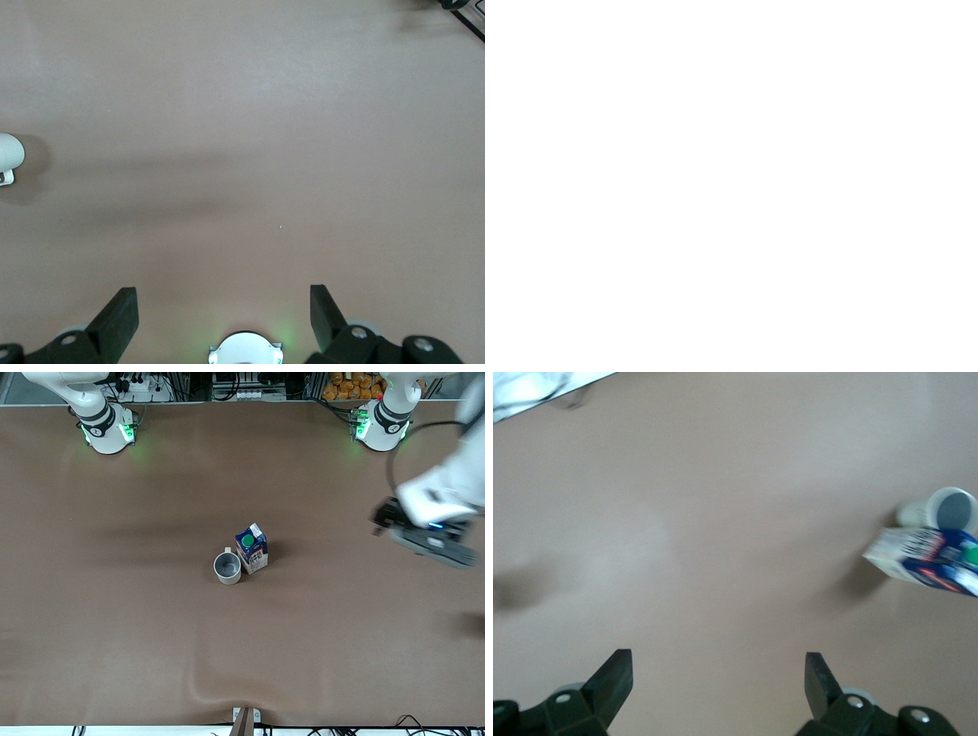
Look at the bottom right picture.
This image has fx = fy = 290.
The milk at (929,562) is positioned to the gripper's right.
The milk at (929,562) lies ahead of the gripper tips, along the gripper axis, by 27.6 cm.
